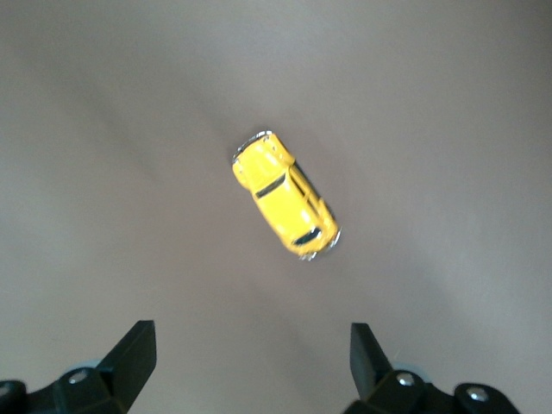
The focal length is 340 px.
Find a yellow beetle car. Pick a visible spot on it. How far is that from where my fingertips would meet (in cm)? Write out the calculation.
Where the fingertips would meet: at (256, 329), depth ≈ 16.4 cm
Yellow beetle car: at (297, 215), depth ≈ 26.0 cm
Ahead = object depth − fingertip depth = 26.0 − 16.4 = 9.6 cm
Right of the fingertips ≈ 2.6 cm
Down from the fingertips ≈ -5.4 cm
Straight-line distance = √(ahead² + right² + down²) = √(9.6² + 2.6² + (-5.4)²) = 11.3 cm
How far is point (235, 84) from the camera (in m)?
0.274
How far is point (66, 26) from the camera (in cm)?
28.1
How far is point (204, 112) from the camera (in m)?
0.283
